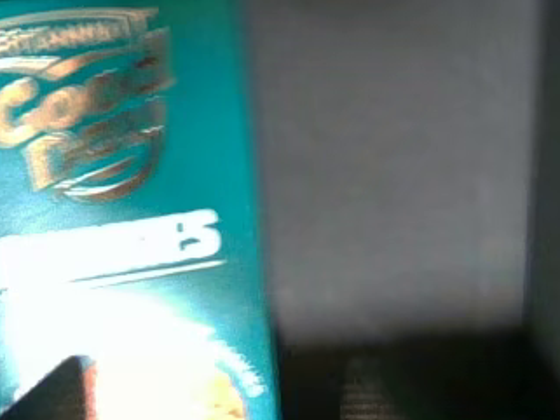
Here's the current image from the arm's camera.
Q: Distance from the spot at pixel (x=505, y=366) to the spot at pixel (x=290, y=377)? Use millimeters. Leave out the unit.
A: 85
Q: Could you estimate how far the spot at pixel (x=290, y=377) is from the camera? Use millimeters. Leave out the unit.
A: 212
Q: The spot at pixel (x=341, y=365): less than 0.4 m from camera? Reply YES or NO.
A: YES.
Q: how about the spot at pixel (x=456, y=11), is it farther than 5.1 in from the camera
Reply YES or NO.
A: YES.
